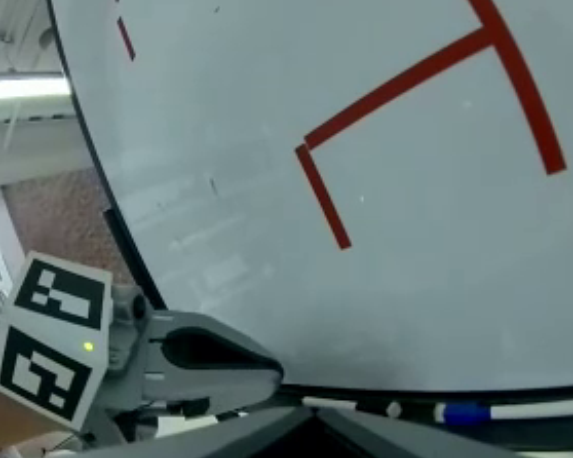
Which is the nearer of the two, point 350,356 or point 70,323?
point 70,323

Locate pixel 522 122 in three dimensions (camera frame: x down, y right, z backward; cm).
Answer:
(-5.6, 11.7, -12.7)

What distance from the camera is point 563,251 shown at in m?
0.129

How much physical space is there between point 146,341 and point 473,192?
237 mm

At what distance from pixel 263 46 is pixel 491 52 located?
15.1 centimetres

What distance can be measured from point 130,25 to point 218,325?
338 millimetres

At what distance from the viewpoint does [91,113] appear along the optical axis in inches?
17.03

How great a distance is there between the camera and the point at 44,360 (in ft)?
0.456

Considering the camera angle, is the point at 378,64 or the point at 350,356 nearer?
the point at 378,64

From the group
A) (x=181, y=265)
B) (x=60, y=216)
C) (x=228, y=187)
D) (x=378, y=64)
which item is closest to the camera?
(x=378, y=64)

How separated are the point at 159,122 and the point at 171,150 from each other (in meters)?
0.036

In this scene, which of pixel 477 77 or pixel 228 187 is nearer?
pixel 477 77

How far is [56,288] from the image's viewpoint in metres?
0.170

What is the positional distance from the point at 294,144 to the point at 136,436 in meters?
0.245

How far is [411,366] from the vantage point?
0.216 m

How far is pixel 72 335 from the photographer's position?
14.9 centimetres

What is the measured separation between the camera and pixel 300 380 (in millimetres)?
312

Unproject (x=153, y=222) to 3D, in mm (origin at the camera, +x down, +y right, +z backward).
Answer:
(-9, -177, -402)

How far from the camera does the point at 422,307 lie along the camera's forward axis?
0.643 ft

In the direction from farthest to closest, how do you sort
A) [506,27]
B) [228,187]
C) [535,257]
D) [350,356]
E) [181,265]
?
[181,265] → [228,187] → [350,356] → [535,257] → [506,27]

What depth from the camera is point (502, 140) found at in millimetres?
136

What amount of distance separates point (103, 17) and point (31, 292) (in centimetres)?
37.3

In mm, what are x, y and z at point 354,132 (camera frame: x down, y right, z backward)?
(-62, 42, -189)
